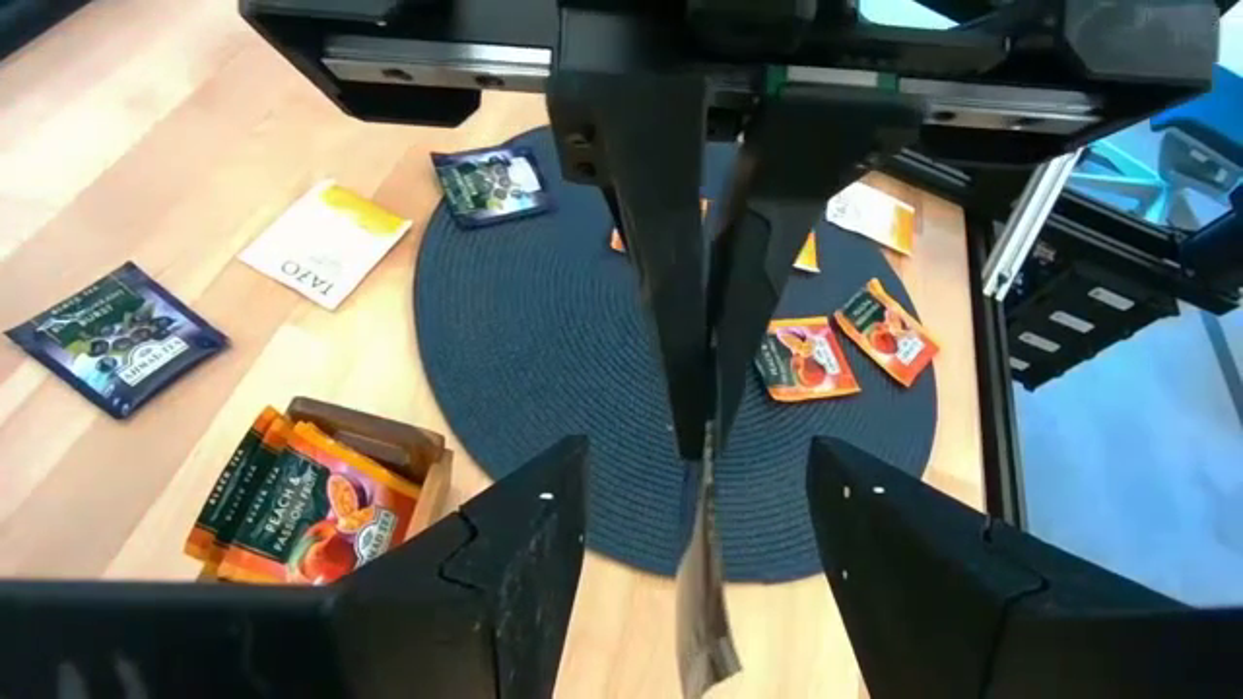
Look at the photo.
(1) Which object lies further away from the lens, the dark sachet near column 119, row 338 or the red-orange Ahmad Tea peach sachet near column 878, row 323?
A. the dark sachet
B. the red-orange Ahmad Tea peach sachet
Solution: B. the red-orange Ahmad Tea peach sachet
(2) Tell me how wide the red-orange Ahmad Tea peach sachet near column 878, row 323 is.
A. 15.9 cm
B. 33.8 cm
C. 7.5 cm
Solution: C. 7.5 cm
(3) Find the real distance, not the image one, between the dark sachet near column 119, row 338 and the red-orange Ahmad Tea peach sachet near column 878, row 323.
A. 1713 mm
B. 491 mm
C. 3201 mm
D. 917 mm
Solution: B. 491 mm
